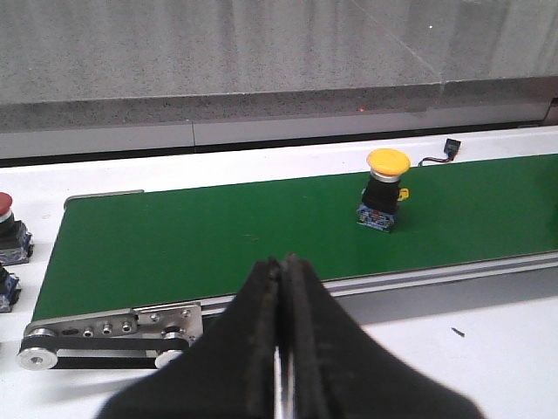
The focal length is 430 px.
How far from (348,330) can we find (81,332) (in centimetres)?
31.5

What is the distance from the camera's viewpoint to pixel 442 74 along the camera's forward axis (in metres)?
0.658

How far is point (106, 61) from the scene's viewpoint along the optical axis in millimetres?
655

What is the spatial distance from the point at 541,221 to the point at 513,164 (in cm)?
10.0

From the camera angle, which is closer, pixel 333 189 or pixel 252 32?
pixel 333 189

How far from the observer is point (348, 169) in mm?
617

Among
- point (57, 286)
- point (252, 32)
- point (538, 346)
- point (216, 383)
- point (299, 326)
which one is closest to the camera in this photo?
point (216, 383)

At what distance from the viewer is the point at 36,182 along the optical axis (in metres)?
0.573

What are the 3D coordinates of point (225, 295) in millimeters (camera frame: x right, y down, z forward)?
(-45, 87, 354)

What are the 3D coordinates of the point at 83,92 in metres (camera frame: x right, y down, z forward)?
(-0.262, -0.130, 0.573)

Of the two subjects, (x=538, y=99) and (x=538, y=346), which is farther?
(x=538, y=99)

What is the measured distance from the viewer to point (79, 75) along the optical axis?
0.612 m

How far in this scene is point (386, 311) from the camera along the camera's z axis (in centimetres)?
42.9

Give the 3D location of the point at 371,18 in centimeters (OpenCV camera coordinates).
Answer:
(18.7, -34.9, 87.6)

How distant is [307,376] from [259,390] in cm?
1.1

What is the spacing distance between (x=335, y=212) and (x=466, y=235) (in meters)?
0.126

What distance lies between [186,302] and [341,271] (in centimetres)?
13.4

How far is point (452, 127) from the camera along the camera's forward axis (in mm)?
711

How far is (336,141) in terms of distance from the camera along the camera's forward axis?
685 mm

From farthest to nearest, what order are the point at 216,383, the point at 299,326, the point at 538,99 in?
the point at 538,99 > the point at 299,326 > the point at 216,383

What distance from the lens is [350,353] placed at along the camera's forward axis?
2.79 inches

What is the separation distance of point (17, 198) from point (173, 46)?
1.117 feet

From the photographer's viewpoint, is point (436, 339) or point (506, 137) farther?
point (506, 137)
